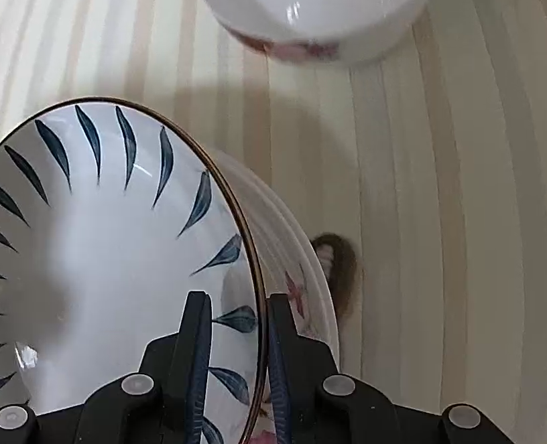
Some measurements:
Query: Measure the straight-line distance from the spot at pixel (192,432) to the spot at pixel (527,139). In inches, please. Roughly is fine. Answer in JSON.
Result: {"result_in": 7}
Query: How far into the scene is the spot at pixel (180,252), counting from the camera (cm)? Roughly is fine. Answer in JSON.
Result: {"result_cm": 15}
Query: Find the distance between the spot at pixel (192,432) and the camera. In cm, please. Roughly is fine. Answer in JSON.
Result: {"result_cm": 7}
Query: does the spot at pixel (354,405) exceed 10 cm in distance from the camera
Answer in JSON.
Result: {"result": false}
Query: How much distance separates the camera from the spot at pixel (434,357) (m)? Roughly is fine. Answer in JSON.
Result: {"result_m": 0.17}
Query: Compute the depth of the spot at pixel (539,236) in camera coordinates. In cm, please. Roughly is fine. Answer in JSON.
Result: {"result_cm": 16}
